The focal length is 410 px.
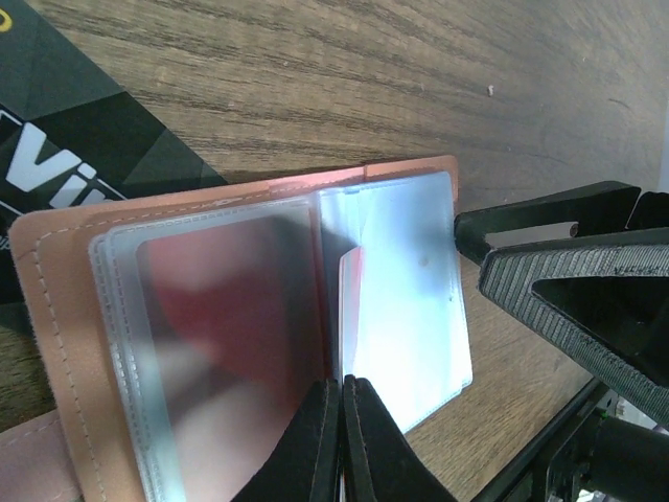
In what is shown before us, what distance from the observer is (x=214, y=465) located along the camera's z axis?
0.109 m

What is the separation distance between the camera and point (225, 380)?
0.108 meters

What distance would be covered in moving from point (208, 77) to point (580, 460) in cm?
38.5

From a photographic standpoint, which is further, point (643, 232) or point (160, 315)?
point (643, 232)

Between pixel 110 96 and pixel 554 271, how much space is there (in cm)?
12.8

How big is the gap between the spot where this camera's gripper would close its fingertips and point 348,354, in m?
0.038

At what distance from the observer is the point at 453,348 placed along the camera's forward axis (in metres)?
0.176

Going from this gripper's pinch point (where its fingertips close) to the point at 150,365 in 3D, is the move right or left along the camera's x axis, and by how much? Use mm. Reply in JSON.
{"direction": "left", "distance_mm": 45}

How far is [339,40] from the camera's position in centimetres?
13.1

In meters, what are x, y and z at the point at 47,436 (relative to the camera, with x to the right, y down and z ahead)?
(-0.063, 0.039, 0.087)

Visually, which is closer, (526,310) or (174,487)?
(174,487)

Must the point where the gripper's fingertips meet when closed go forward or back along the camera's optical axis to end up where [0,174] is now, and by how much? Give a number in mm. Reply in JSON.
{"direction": "back", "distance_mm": 18}

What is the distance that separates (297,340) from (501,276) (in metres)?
0.067

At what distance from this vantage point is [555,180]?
0.882 ft

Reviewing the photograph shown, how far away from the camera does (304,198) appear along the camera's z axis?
4.82 inches

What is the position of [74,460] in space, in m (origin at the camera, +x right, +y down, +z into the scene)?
(-0.058, 0.045, 0.089)

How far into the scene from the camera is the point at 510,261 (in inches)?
5.03

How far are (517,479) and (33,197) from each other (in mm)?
313

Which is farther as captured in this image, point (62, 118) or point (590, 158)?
point (590, 158)

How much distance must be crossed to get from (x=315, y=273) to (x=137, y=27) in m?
0.077

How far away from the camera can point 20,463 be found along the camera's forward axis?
0.085 m

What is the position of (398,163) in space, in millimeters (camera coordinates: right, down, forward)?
(23, -34, 155)

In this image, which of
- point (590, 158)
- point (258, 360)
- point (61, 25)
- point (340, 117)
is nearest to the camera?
point (61, 25)

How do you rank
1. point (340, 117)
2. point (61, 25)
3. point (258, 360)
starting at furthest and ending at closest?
point (340, 117) > point (258, 360) > point (61, 25)

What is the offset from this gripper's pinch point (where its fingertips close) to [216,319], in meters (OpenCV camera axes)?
(-0.032, -0.018, 0.009)

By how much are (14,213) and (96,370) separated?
0.036m

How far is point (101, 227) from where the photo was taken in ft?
0.284
